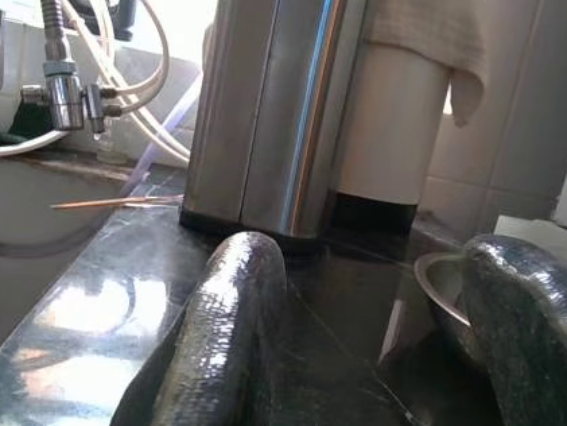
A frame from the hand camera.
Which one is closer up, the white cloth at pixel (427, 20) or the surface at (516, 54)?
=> The white cloth at pixel (427, 20)
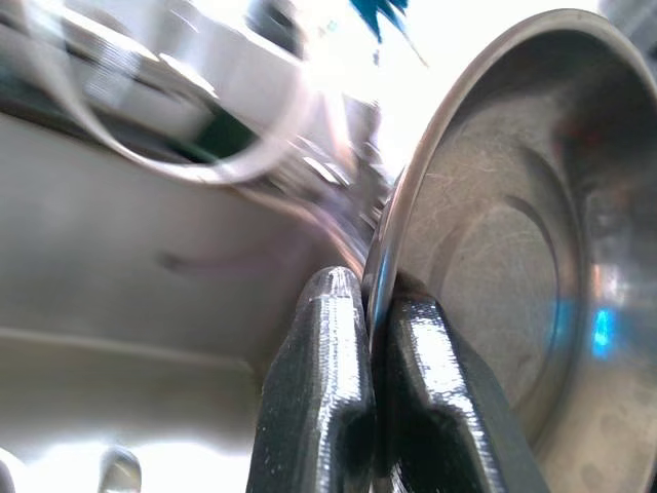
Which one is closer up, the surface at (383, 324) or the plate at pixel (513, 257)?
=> The surface at (383, 324)
